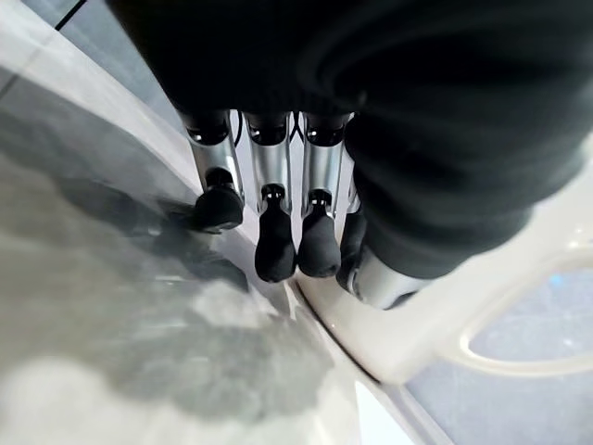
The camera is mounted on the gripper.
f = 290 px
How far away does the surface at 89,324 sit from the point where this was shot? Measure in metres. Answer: 0.066 metres or so.
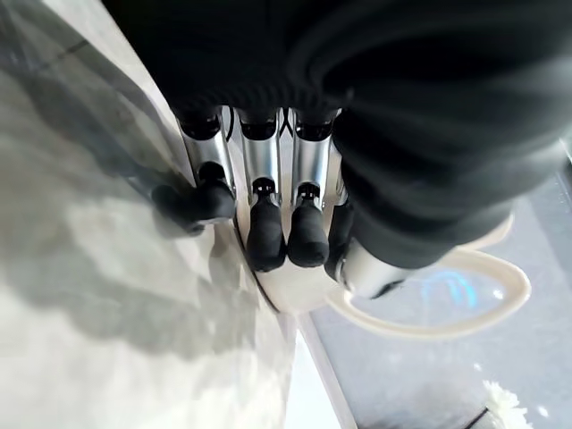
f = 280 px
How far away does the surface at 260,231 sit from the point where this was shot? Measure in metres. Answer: 0.123 metres or so.
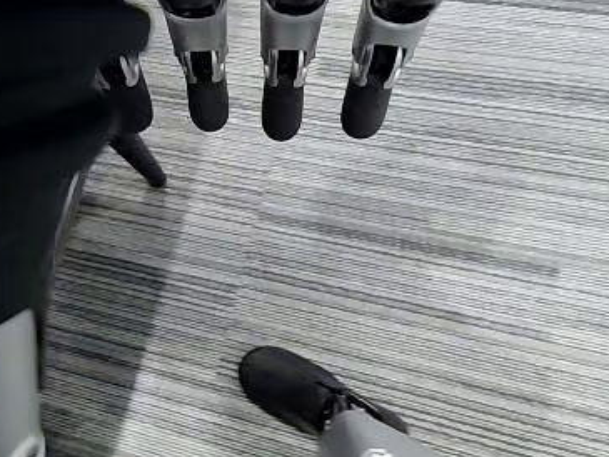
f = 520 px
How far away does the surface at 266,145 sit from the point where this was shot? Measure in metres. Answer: 0.638 metres or so.
